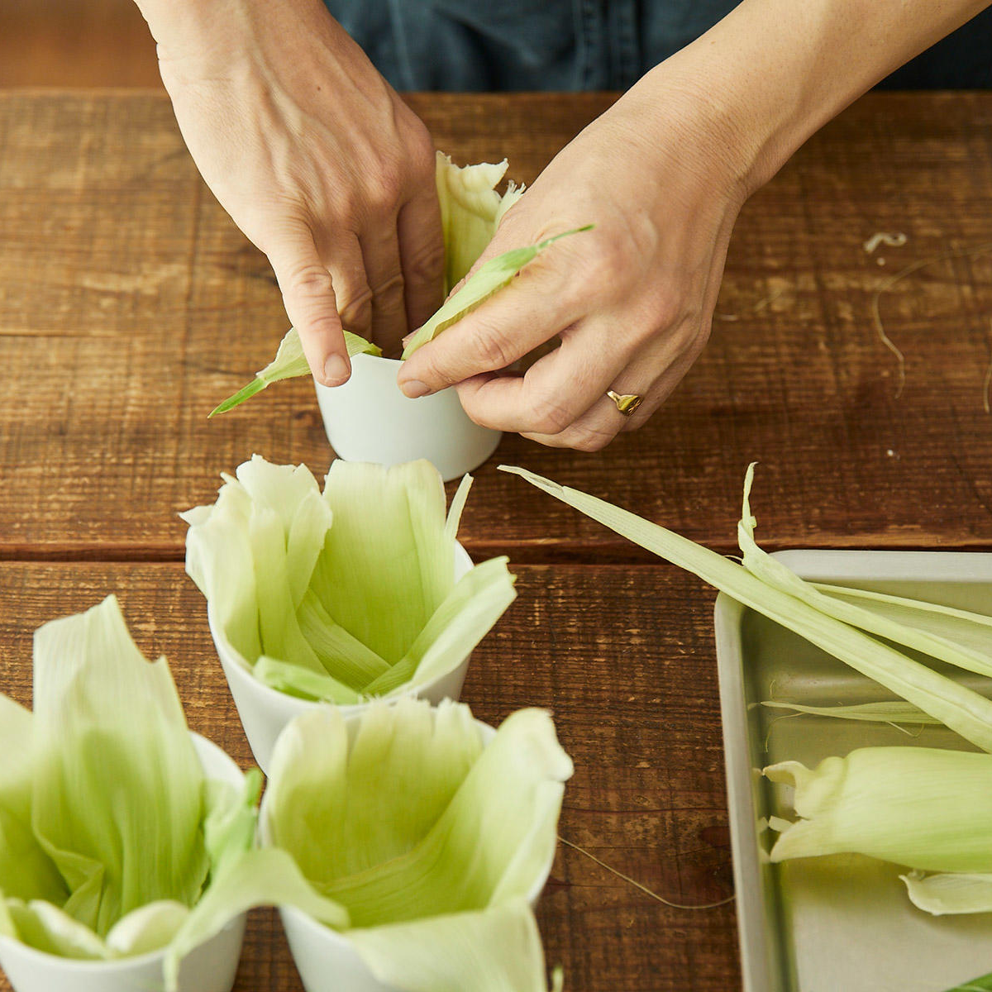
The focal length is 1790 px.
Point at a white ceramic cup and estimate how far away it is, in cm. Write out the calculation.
Pixel: (286, 708)
Endpoints: (239, 714), (468, 655)
Size in pixels = sqrt((468 - 239)**2 + (714 - 655)**2) = 236 px
Physical size ~ 7.0 cm
Depth = focal length * physical size / size in pixels = 1790 * 7.0 / 236 = 53.1 cm
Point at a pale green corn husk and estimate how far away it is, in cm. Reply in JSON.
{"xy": [832, 636], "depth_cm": 58.7}
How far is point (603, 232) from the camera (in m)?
0.615
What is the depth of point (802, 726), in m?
0.619
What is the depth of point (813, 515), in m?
0.673
